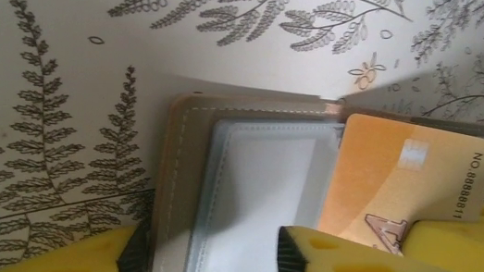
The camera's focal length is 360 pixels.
Q: Quick one: left or right to line the gripper up with the tan-orange credit card at pixel (403,174)?
A: right
Q: Straight-line from the fingertips, is the card holder at pixel (269,167) further than 20 millimetres away? (yes/no)
A: yes
Q: If we drive the gripper forward 70 millimetres, do the fingertips stop short of the point where they'd be even with the tan-orange credit card at pixel (403,174)? (yes/no)
A: no
